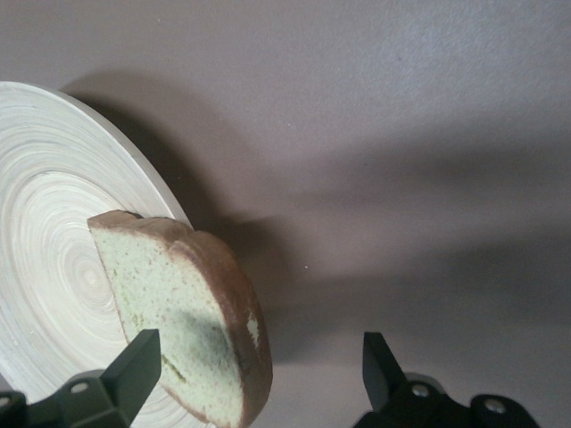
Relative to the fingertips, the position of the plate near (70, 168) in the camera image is higher.
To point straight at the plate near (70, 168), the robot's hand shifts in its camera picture up.
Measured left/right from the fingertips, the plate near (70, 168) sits 0.143 metres to the left.
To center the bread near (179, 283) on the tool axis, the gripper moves 0.041 metres to the left and 0.027 metres up.
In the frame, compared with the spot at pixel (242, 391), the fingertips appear higher.
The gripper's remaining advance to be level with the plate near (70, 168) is 0.091 metres.
